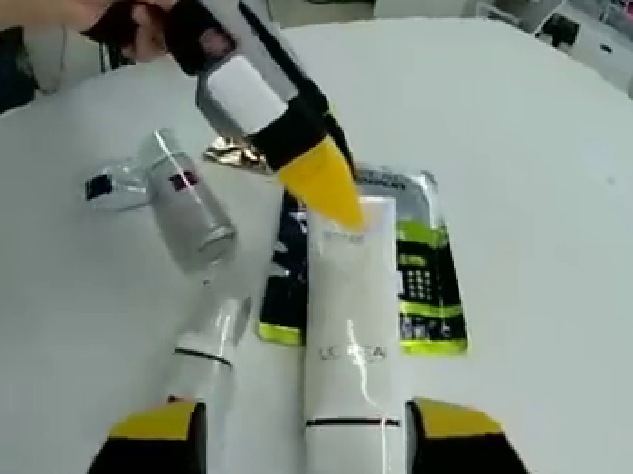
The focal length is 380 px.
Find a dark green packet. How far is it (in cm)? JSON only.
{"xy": [431, 321], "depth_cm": 20.6}
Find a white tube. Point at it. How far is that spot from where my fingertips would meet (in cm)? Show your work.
Where the fingertips would meet: at (337, 391), depth ~ 12.8 cm
White tube: at (355, 402), depth ~ 14.5 cm
Forward = object depth - fingertip depth = 14.5 - 12.8 = 1.7 cm
Right of the fingertips ~ 0.9 cm
Down from the fingertips ~ 1.3 cm
Distance = sqrt(forward**2 + right**2 + down**2) = sqrt(1.7**2 + 0.9**2 + 1.3**2) = 2.3 cm
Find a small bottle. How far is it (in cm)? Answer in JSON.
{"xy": [194, 225], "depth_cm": 21.1}
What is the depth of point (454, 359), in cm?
19.1
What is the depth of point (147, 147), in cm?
28.2
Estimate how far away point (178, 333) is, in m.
0.191
